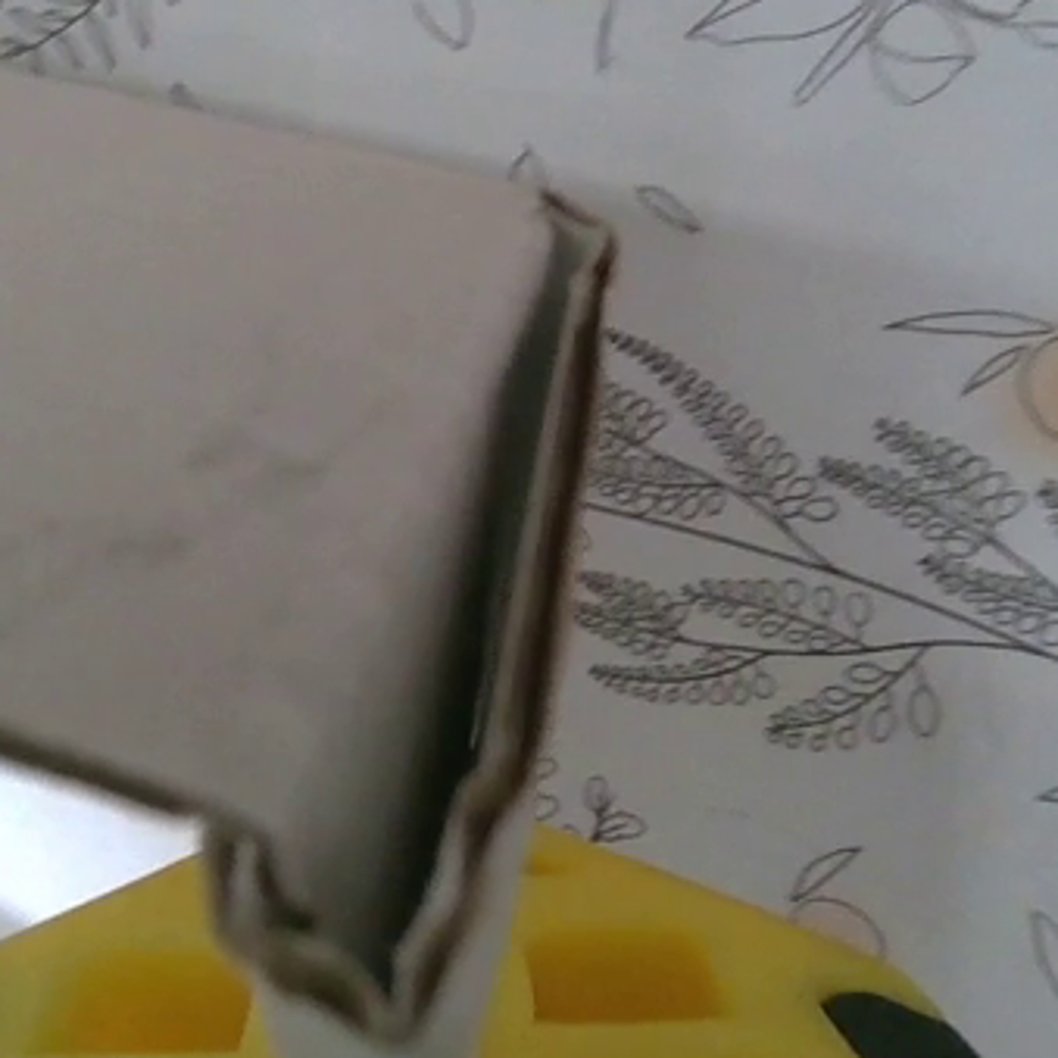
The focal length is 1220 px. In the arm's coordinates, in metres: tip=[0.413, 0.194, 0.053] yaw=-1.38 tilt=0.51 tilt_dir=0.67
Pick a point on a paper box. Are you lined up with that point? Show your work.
Paper box: at (117, 438)
Going straight down, the gripper lands at: (471, 740)
Error right in the picture: about -0.030 m
Error up in the picture: about 0.033 m
Picture right, in the arm's axes = (cos(yaw), sin(yaw)) = (cos(-1.38), sin(-1.38)) = (0.190, -0.982)
Picture up, in the arm's axes = (-sin(yaw), cos(yaw)) = (0.982, 0.190)
Move = error right * picture right + error up * picture up = -0.030 * (0.190, -0.982) + 0.033 * (0.982, 0.190) = (0.027, 0.036) m
Goal = tip + move = (0.413, 0.194) + (0.027, 0.036) = (0.440, 0.230) m
Distance to move = sqrt(0.027^2 + 0.036^2) = 0.045 m
Lined up (within 0.02 m)? 0.045 >= 0.02, so no
